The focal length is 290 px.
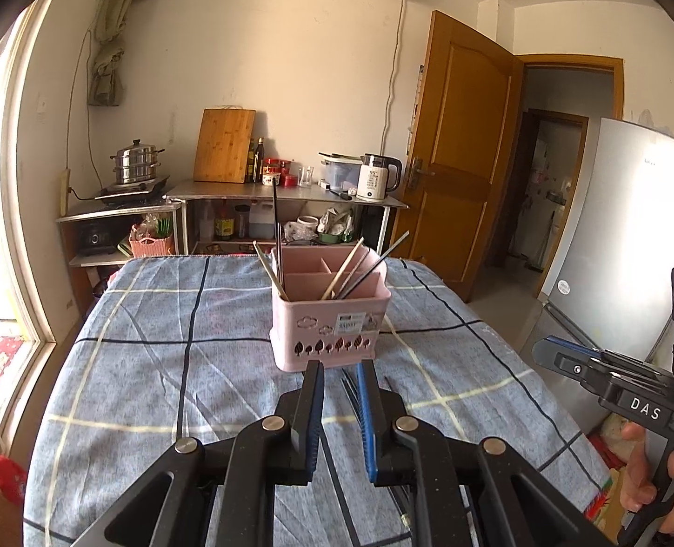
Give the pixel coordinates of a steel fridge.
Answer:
[626,247]

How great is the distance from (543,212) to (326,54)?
3.314 m

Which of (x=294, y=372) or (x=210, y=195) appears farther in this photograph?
(x=210, y=195)

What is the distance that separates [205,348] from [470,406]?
1.257 feet

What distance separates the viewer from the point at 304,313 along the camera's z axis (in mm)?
333

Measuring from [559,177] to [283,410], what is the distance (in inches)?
168.64

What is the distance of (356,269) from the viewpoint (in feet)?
1.272

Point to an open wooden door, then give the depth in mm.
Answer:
[463, 154], 1494 mm

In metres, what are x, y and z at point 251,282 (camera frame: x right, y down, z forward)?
(-0.170, 0.016, 0.555)

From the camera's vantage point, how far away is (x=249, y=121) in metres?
1.394

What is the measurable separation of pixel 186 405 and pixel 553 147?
13.205ft

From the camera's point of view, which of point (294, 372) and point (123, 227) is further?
point (123, 227)

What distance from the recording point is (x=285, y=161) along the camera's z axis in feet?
5.236

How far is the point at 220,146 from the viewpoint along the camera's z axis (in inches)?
55.36

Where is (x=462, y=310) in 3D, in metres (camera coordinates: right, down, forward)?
(0.266, 0.076, 0.563)

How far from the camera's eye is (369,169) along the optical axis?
52.51 inches

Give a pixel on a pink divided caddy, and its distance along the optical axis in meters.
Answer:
(330, 326), 0.356 meters

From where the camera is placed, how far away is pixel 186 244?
1231mm

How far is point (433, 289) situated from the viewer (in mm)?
646

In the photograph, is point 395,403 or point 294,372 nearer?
point 395,403

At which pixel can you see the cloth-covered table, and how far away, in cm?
[160, 340], 36.2 cm
